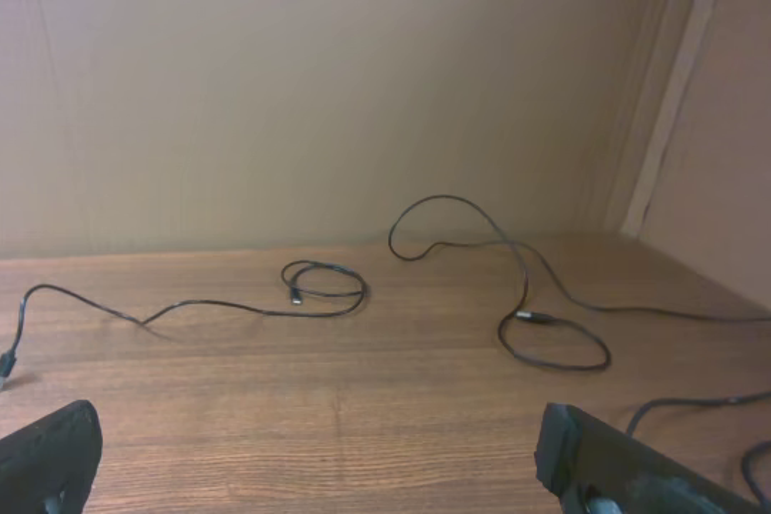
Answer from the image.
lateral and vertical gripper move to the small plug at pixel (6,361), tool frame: left 268 mm / down 167 mm
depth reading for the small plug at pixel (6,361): 381 mm
